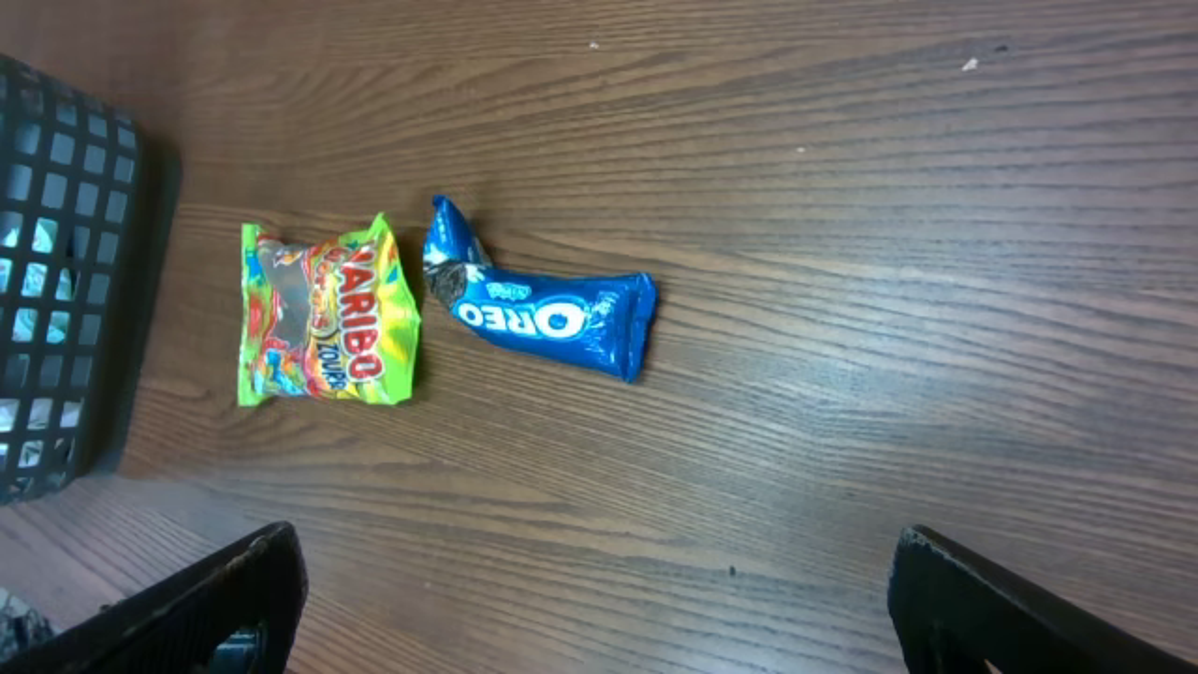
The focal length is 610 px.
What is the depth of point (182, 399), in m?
0.540
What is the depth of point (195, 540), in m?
0.514
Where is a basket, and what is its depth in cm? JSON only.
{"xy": [88, 176], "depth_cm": 49.6}
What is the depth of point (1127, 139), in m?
0.271
